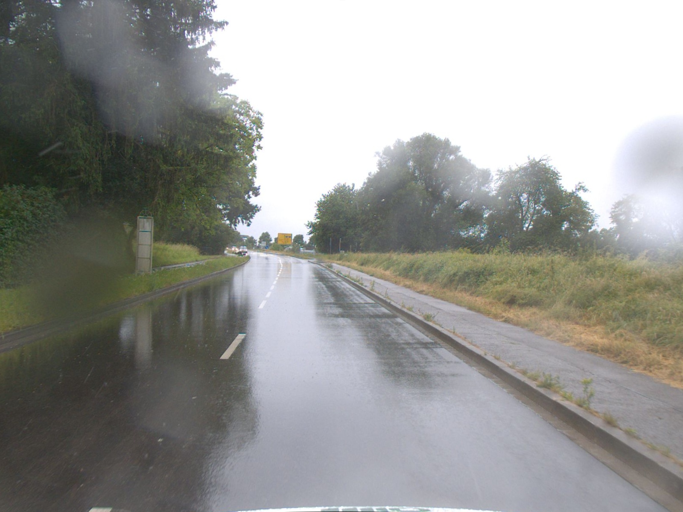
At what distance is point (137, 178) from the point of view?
2745cm

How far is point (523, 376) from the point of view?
8.06m

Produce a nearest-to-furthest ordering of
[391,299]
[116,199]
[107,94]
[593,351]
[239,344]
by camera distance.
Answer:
1. [593,351]
2. [239,344]
3. [391,299]
4. [116,199]
5. [107,94]

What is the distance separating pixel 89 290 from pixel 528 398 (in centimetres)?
1320

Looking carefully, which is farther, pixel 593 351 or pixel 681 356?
pixel 593 351

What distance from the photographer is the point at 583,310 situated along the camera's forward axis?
14.3m

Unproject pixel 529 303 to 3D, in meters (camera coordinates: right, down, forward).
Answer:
(4.76, 1.14, 17.45)

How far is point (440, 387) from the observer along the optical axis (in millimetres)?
7907

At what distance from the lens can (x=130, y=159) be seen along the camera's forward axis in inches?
1185

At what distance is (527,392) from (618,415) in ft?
5.42

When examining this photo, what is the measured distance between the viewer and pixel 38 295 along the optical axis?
1530 cm

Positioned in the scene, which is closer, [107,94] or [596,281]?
[596,281]

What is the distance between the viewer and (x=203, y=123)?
28.3m

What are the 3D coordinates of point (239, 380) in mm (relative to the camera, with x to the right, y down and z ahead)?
(-1204, 1396, 8121)

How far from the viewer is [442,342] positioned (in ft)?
39.2

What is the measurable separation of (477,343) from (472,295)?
11217mm

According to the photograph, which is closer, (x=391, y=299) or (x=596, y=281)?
(x=596, y=281)

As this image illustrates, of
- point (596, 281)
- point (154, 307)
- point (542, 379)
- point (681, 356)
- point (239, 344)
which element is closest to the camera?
point (542, 379)

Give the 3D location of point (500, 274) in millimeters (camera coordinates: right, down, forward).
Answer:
(4914, 543, 21244)

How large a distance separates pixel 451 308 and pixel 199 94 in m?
15.0

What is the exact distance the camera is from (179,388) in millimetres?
7687

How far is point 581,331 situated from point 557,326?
2.34 ft

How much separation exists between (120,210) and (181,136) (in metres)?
4.16
